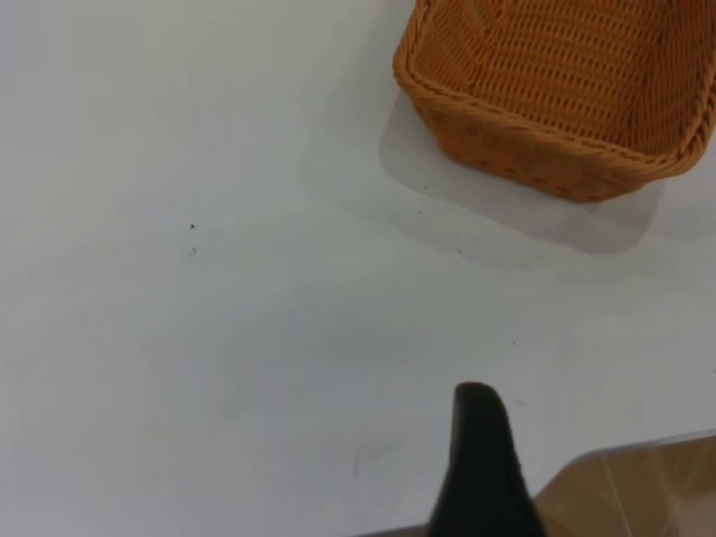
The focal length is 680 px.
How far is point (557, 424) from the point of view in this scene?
1.398 ft

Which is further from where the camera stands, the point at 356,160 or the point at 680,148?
the point at 356,160

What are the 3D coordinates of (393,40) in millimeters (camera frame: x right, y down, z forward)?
(23, -198, 578)

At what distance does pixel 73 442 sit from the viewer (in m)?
0.432

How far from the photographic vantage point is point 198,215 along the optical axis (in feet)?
1.654

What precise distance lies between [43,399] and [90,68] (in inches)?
11.15

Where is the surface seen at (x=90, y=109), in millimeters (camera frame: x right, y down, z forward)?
(-220, -134, 553)

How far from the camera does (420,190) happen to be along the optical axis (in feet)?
1.665

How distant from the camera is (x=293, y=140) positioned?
0.533 meters

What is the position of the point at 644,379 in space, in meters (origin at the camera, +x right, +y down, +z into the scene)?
(0.177, 0.065, 0.437)

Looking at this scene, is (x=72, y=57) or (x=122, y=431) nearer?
(x=122, y=431)

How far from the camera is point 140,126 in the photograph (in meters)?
0.543

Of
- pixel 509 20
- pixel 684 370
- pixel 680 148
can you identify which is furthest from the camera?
pixel 509 20

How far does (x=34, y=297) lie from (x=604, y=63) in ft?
1.496

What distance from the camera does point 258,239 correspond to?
49.3 cm

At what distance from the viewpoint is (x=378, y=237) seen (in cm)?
49.1

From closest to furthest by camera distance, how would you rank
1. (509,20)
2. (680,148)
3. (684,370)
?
1. (680,148)
2. (684,370)
3. (509,20)

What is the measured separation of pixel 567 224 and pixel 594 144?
9.2 cm

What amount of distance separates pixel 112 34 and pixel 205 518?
0.413m

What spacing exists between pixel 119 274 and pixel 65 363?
0.228 feet

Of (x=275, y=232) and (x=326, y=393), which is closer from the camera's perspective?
(x=326, y=393)

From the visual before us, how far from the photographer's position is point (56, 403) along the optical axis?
444 millimetres

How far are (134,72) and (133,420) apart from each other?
0.295m
